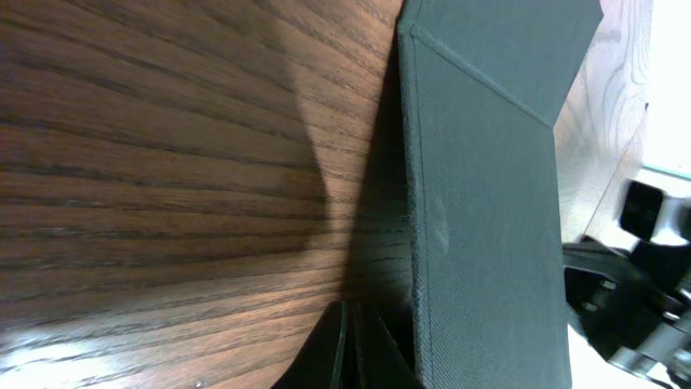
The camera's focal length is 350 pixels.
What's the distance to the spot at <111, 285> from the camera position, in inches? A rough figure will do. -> 3
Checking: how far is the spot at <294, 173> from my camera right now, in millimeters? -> 92
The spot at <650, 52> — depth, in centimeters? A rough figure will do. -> 47
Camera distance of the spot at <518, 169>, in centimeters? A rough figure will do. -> 17
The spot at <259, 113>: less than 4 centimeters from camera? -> No.
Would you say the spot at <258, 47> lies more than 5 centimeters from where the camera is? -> Yes.
